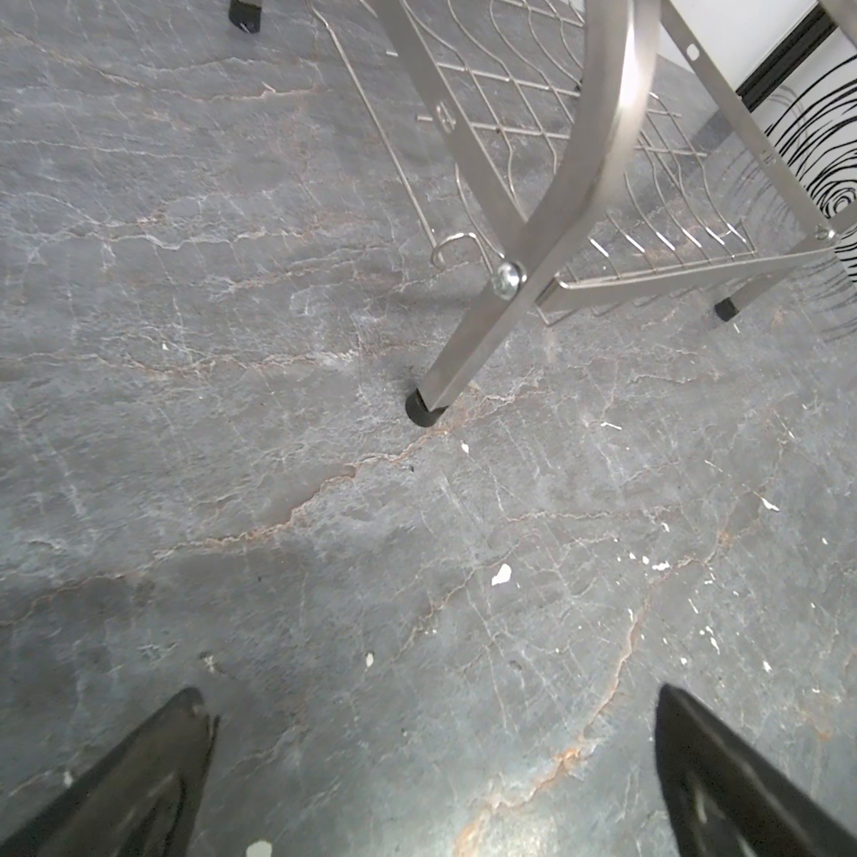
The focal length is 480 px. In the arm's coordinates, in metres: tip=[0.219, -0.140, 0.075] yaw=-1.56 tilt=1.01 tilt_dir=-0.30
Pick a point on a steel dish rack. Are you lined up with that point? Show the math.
Steel dish rack: pixel (579, 201)
Spot straight below the gripper: (328, 708)
Offset right in the image ≈ 0.024 m
Offset up in the image ≈ 0.108 m
Image right, in the arm's axes = (cos(yaw), sin(yaw)) = (cos(-1.56), sin(-1.56)) = (0.011, -1.000)
Image up, in the arm's axes = (-sin(yaw), cos(yaw)) = (1.000, 0.011)
Move = offset right × image right + offset up × image up = 0.024 × (0.011, -1.000) + 0.108 × (1.000, 0.011) = (0.108, -0.023) m
New position = tip + move = (0.219, -0.140) + (0.108, -0.023) = (0.327, -0.163) m
Distance to move = √(0.108² + (-0.023)²) = 0.110 m
Lined up (within 0.02 m)? 0.110 ≥ 0.02, so no
